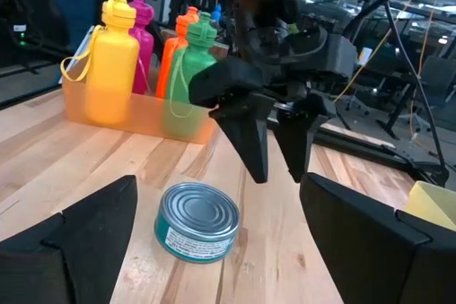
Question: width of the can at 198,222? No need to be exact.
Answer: 0.08 metres

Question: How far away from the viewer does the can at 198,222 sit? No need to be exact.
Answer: 0.28 metres

